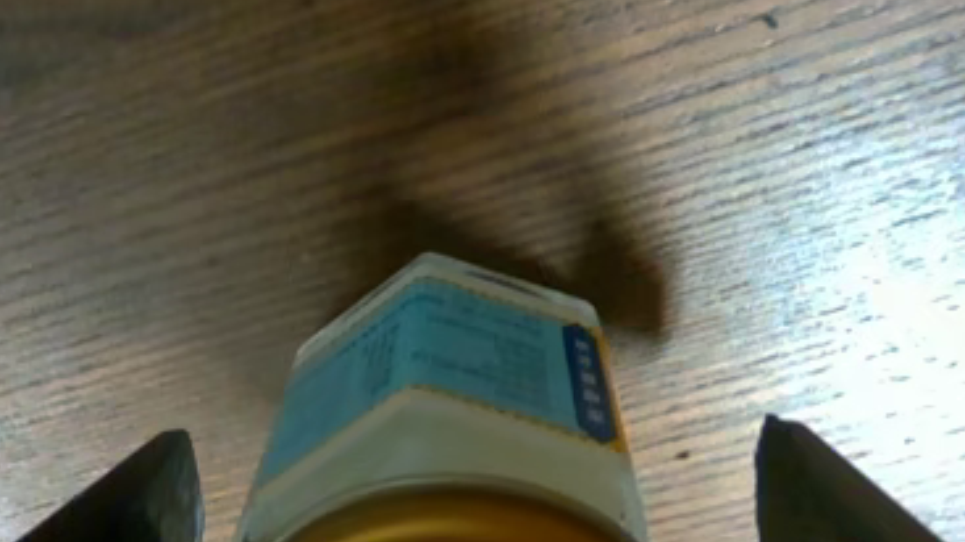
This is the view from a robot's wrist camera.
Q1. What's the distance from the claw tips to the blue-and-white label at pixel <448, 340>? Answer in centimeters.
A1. 1.8 cm

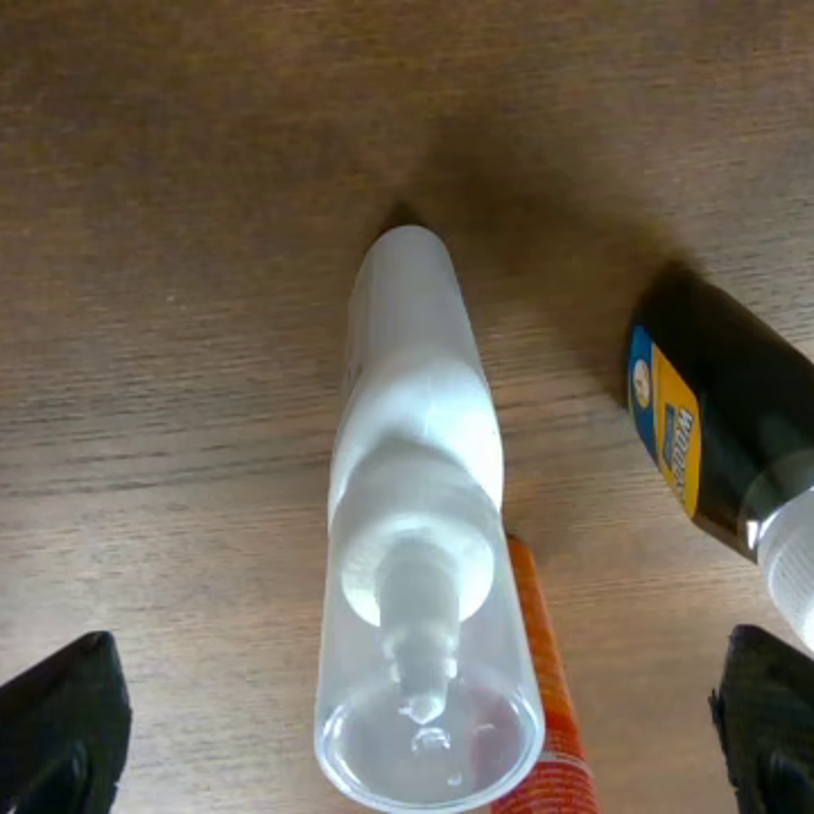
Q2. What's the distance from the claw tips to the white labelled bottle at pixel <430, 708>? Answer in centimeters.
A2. 0.5 cm

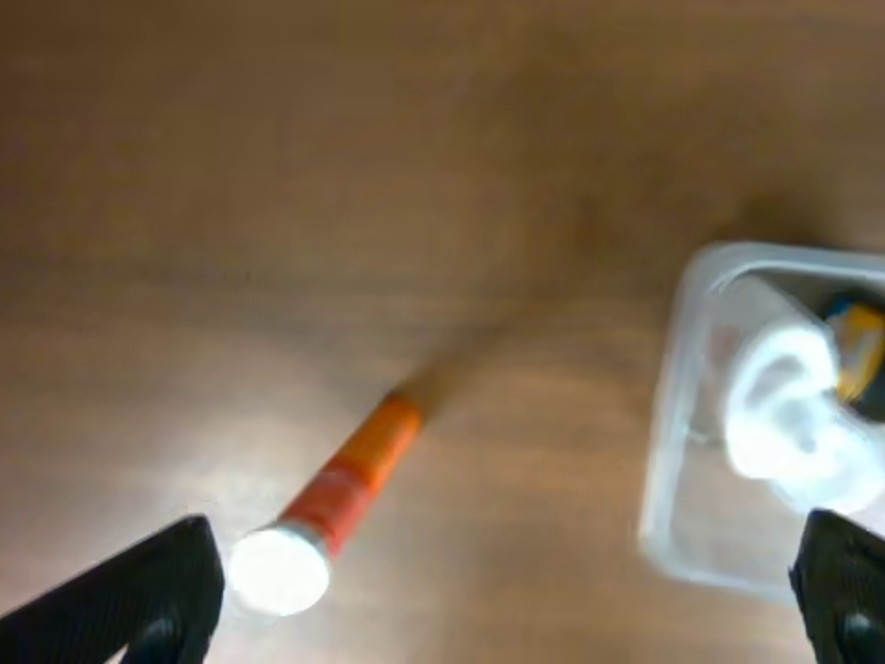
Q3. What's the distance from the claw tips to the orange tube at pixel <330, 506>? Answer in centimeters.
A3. 16.5 cm

